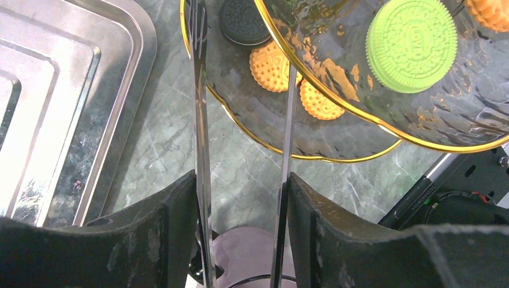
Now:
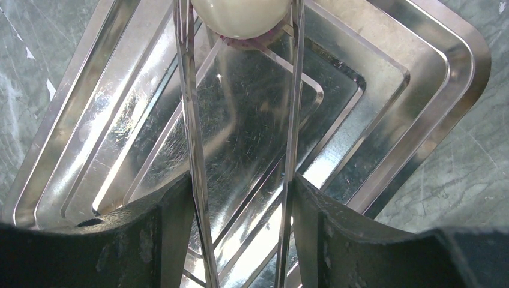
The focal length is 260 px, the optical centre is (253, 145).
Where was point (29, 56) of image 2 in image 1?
out of view
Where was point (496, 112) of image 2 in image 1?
[187, 65]
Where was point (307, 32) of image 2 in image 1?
out of view
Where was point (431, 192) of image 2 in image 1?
[163, 148]
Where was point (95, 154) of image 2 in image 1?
out of view
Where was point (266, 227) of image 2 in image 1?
hidden
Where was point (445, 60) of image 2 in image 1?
[125, 29]
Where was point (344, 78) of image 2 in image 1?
[35, 61]
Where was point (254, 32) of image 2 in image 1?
out of view
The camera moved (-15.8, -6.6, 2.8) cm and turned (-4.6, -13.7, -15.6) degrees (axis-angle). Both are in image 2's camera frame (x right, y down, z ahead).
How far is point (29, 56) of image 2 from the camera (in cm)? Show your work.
In image 1: out of view, so can't triangulate
Depth ≈ 20.9 cm
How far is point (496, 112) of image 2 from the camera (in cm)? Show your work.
In image 1: (187, 65)
Lens distortion: small
Corrected for the turn = (187, 65) rotated by (4.6, 13.7, 15.6) degrees = (276, 37)
Shift in x = 276 - 496 = -220 px
Pixels from centre = 276 - 253 = 23 px
Depth = (focal length · move right - pixels from centre · move ahead) / shift = (260 · (-15.8) - 23 · 2.8) / (-220) = (-4108 - 64.4) / (-220) = -4172.4 / (-220) = 19.0 cm
